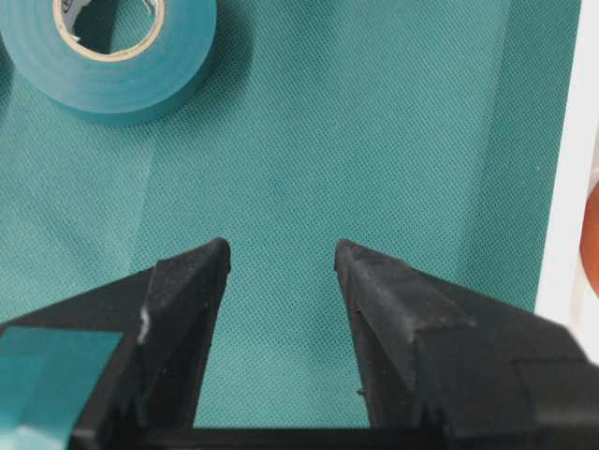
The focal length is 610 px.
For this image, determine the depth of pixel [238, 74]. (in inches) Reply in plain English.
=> Measured from the camera, pixel [238, 74] is 9.0 inches away.
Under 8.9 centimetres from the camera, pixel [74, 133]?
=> Nope.
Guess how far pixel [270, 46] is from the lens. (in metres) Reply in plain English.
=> Seen from the camera, pixel [270, 46] lies at a depth of 0.231 metres.
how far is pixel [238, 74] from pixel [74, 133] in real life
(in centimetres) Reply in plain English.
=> From pixel [74, 133] to pixel [238, 74] it is 6.4 centimetres.
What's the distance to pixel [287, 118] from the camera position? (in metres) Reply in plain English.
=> From where the picture was taken, pixel [287, 118] is about 0.230 metres away.
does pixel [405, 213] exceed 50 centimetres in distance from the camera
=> Nope.
